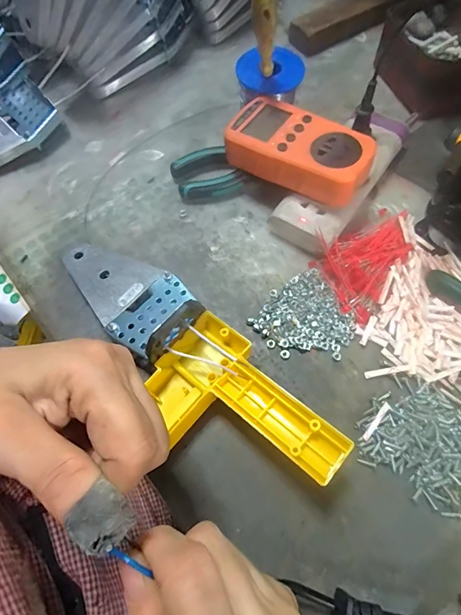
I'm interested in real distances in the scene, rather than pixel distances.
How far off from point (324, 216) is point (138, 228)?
0.573 feet

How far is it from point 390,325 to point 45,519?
0.33 metres

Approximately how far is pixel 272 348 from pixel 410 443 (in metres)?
0.12

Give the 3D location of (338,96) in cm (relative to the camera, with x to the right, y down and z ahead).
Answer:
(12.5, -24.3, 42.4)

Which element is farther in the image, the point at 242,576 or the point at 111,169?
the point at 111,169

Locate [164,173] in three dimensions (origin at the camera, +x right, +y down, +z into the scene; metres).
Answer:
(-0.069, -0.141, 0.385)

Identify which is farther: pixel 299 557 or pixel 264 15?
pixel 264 15

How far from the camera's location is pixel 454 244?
0.34 m

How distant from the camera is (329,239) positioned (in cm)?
31.8

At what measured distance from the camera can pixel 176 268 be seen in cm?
33.5

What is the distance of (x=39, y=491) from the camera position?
0.12 metres

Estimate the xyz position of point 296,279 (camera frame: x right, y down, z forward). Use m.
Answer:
(0.059, -0.025, 0.326)

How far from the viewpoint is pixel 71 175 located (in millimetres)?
384

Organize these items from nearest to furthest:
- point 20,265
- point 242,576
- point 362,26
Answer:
point 242,576 < point 20,265 < point 362,26

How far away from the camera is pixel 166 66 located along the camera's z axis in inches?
17.54

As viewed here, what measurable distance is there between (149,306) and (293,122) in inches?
8.14

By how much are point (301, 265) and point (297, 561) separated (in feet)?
0.76

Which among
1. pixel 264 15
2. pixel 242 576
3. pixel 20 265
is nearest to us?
pixel 242 576

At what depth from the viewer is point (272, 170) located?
328mm

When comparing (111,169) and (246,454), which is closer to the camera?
(246,454)

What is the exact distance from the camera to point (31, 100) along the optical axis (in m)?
0.39

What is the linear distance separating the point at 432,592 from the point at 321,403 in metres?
0.14

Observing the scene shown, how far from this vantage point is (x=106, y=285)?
0.31 meters
